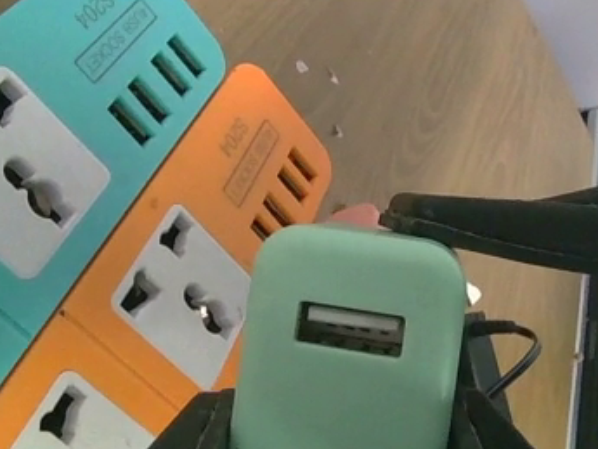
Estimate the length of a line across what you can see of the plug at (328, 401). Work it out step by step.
Real size ≈ 2.5 cm
Endpoints: (238, 389), (449, 418)
Size in the image = √((449 - 238)² + (418 - 389)²) = 213 px
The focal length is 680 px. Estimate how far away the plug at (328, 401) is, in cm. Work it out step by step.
Depth = focal length · real size / size in the image = 680 · 2.5 / 213 = 8.0 cm
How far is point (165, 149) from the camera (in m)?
0.17
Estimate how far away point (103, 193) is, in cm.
15.2
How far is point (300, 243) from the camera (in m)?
0.08
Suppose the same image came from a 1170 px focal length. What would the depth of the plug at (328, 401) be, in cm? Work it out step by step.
Depth = focal length · real size / size in the image = 1170 · 2.5 / 213 = 13.7 cm
